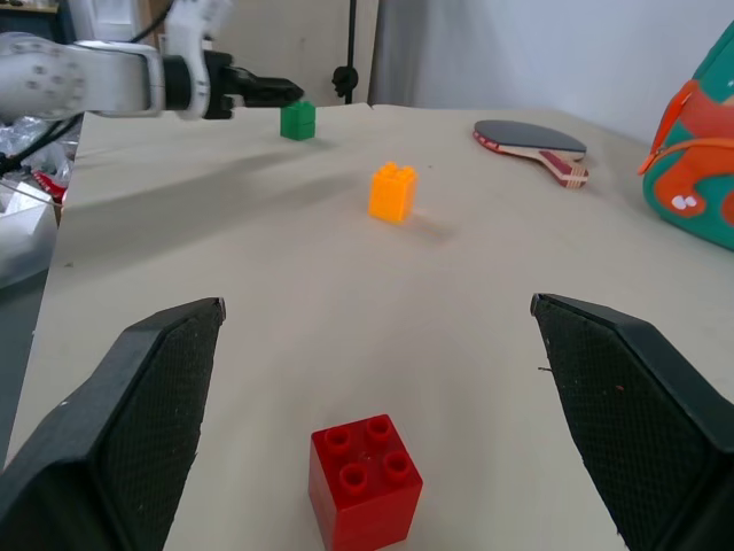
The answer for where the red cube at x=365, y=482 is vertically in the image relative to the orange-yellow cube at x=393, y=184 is down.
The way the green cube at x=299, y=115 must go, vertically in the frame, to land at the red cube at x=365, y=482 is down.
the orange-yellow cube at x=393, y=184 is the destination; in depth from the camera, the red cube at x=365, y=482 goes farther
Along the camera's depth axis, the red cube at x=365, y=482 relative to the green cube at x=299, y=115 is closer.
